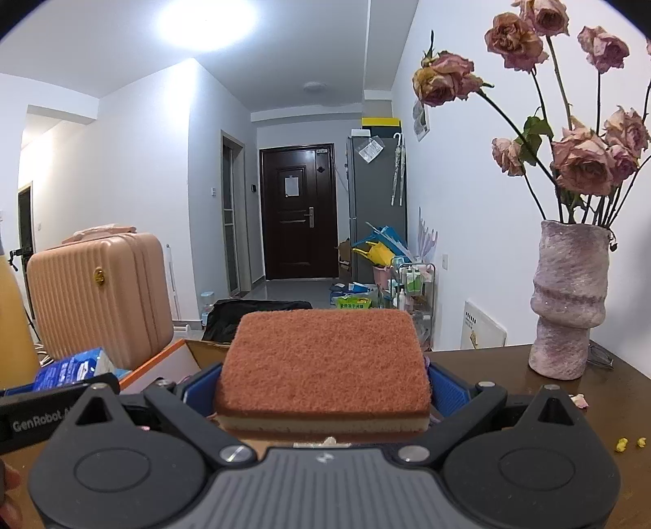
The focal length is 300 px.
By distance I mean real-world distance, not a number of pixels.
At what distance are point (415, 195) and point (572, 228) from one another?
2.283 meters

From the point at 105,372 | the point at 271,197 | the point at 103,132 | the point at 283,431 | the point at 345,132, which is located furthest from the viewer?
the point at 271,197

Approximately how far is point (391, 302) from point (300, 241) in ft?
9.139

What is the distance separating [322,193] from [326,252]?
93.7cm

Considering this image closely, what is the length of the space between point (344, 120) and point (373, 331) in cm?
478.1

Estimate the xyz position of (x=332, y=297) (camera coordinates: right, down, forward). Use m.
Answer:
(0.063, 0.037, 3.133)

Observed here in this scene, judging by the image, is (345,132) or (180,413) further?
(345,132)

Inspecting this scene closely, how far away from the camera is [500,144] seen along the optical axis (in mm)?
381

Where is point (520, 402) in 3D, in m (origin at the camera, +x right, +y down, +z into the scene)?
(0.061, 0.034, 0.077)

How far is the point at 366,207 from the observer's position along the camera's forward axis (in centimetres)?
285.9

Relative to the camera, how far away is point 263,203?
4.608 meters

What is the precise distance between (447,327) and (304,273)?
3.366 metres

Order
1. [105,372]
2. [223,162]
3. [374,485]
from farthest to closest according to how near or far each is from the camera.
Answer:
[223,162], [105,372], [374,485]

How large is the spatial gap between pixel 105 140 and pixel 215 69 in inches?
56.58

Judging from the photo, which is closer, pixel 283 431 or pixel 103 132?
pixel 283 431

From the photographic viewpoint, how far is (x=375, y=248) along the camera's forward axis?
2.601m

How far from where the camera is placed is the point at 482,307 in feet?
3.887

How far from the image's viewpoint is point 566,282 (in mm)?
329

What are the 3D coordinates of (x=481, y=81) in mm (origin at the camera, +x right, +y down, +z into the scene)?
(159, -219, 224)

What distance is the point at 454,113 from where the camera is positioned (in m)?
1.255

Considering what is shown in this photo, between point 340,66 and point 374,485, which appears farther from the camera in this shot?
point 340,66

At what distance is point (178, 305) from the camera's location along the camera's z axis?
8.941ft

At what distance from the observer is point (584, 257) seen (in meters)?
0.304
